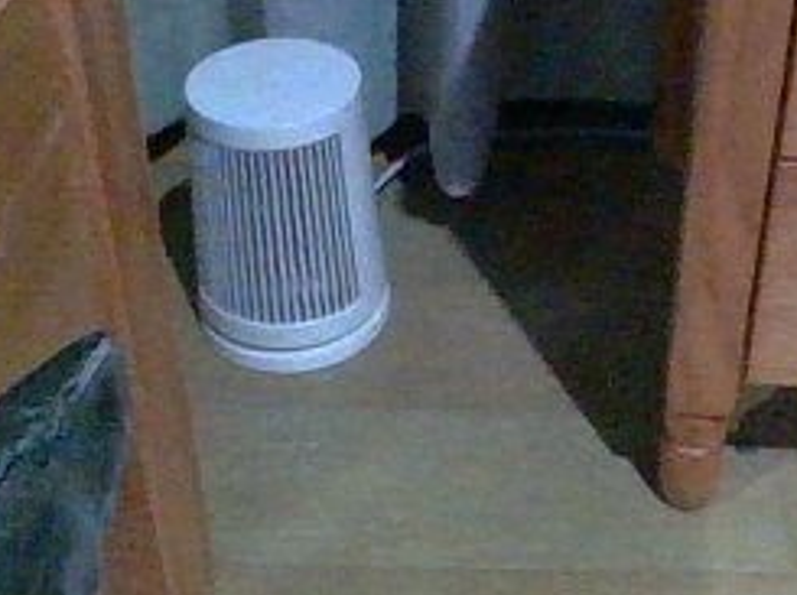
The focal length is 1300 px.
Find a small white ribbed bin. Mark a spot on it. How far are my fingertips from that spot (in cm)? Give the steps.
Where the fingertips would meet: pixel (638, 392), depth ≈ 10.2 cm
Small white ribbed bin: pixel (291, 277), depth ≈ 85.2 cm
Forward = object depth - fingertip depth = 85.2 - 10.2 = 75.0 cm
Right of the fingertips ≈ -16.2 cm
Down from the fingertips ≈ 8.3 cm
Distance = √(forward² + right² + down²) = √(75.0² + (-16.2)² + 8.3²) = 77.2 cm
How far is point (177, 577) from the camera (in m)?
0.655
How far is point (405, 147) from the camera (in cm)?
102.7
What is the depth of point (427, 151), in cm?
101.9
